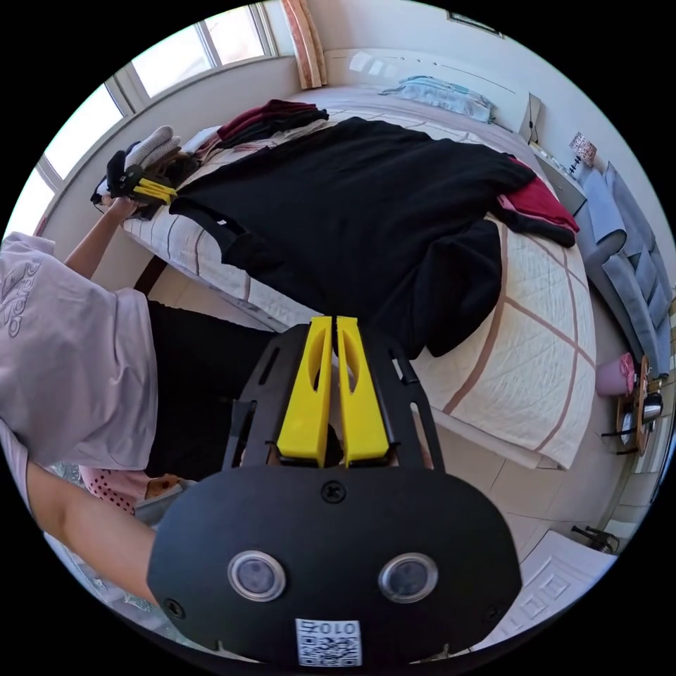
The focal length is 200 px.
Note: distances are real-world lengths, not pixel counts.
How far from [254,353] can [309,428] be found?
0.338 meters

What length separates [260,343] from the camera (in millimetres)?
376

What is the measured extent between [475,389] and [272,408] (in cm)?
26.6

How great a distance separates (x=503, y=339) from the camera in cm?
21.7

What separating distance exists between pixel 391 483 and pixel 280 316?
0.327m

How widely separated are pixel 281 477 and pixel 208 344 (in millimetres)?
382

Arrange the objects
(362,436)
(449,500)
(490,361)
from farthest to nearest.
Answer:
(490,361), (362,436), (449,500)

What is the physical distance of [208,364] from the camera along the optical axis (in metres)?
0.333

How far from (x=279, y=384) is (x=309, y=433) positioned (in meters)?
0.025

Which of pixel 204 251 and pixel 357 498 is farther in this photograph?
pixel 204 251

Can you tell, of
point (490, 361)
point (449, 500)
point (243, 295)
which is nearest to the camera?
point (449, 500)

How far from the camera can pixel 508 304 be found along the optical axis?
22.8 cm

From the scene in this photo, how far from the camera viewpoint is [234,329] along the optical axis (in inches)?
14.94

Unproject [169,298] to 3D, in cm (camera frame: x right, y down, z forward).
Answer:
(-127.1, -34.2, 113.6)

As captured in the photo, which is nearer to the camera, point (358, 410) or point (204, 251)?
point (358, 410)

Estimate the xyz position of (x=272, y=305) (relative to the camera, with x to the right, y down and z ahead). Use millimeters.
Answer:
(-117, -68, 336)

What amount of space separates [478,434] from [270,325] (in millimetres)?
482

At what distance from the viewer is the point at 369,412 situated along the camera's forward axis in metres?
0.070

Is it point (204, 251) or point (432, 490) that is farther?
point (204, 251)

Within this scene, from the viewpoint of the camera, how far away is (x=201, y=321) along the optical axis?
0.363 metres

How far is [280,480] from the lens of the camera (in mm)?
46

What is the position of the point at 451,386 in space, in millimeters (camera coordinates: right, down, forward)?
(157, 59, 241)

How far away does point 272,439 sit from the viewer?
61 mm
